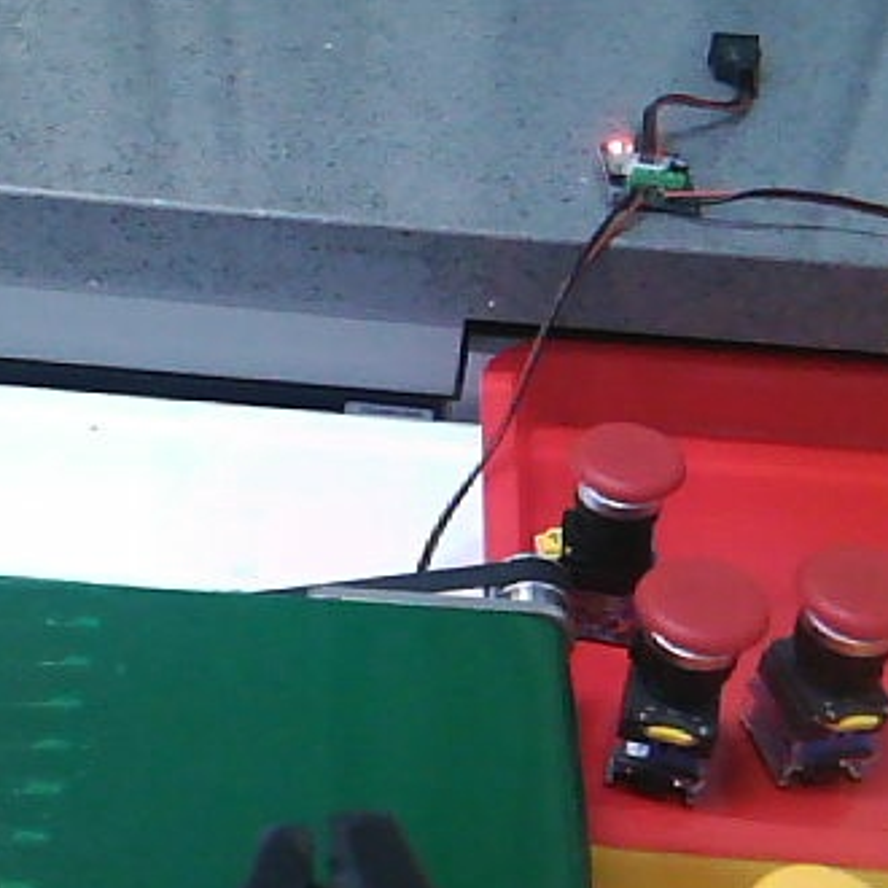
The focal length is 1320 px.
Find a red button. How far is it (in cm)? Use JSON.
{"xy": [703, 606], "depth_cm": 38.3}
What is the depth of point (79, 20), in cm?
63.0
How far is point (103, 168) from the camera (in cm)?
52.6
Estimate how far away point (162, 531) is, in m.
0.51
